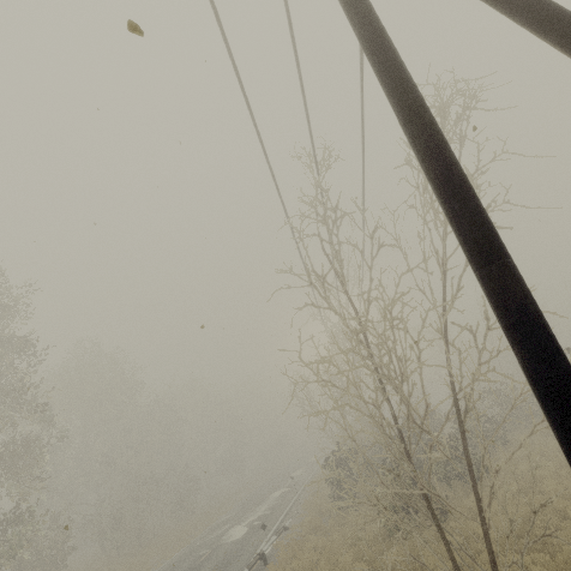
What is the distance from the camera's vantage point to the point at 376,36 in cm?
340

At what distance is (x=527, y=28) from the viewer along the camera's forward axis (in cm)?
333

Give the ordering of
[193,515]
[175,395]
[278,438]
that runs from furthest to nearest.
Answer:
[278,438], [175,395], [193,515]

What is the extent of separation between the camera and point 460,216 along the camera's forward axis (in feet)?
9.25

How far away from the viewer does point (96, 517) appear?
3193 cm

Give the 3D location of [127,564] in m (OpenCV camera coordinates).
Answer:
(-10.30, 18.16, 24.29)

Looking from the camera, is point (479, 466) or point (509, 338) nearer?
point (509, 338)

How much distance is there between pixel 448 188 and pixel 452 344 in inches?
281

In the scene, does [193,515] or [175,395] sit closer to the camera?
[193,515]

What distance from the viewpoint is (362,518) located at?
17.6 meters

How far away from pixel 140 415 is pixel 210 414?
1598 centimetres

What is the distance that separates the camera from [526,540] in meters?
7.02

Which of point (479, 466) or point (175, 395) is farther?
point (175, 395)

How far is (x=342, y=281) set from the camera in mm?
10744

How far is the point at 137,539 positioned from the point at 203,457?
56.1 feet

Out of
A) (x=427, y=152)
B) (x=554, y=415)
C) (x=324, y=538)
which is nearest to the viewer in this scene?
(x=554, y=415)

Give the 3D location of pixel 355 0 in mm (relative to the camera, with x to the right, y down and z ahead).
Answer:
(628, -2591, 3563)

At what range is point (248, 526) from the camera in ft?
79.4

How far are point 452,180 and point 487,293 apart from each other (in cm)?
86
